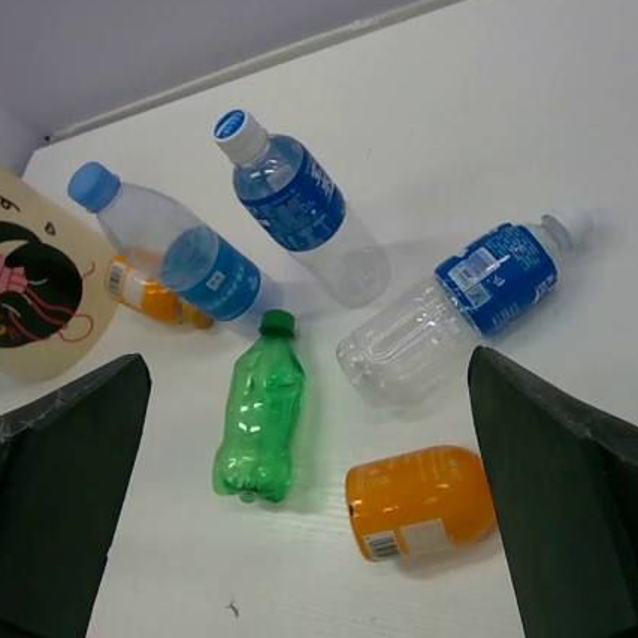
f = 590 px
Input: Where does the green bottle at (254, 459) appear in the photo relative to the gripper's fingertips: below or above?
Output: In the photo, the green bottle at (254, 459) is below the gripper's fingertips.
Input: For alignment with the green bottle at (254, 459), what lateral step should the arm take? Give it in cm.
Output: With respect to the gripper tips, the lateral displacement of the green bottle at (254, 459) is 4.9 centimetres to the left.
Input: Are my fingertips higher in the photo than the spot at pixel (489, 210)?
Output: No.
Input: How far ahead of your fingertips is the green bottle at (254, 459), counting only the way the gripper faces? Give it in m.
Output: To be level with the green bottle at (254, 459), the gripper must still advance 0.101 metres.
